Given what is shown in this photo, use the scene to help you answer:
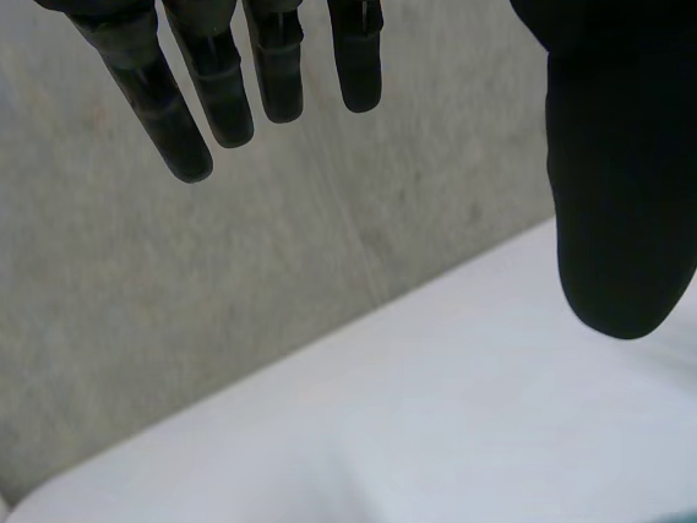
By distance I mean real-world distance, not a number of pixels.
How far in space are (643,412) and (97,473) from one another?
62.4 cm

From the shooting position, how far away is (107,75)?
1.968 feet

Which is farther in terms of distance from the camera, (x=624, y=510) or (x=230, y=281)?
(x=230, y=281)

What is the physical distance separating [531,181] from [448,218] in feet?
0.566

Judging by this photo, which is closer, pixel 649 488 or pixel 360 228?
pixel 649 488

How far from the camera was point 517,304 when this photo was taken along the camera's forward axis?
61.5 cm

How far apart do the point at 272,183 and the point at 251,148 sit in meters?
0.054

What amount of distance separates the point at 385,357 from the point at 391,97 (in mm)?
384

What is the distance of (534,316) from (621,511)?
0.947ft

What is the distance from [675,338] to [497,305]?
8.88 inches

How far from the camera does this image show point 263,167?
0.678m

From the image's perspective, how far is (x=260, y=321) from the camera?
0.712 meters

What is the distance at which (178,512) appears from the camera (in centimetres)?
47.9

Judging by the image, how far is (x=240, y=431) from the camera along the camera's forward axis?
0.581 metres

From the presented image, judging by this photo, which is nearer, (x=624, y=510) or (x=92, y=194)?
(x=624, y=510)

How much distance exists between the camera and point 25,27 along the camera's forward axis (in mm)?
566

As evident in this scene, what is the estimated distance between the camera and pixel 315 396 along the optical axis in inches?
23.24

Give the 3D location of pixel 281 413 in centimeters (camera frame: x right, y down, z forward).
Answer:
(-8.1, 18.4, 58.5)

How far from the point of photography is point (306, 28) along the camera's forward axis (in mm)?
666

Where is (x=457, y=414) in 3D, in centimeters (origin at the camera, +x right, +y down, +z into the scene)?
(10.4, 14.7, 45.6)

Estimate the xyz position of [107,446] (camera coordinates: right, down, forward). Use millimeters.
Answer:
(-332, 255, 670)
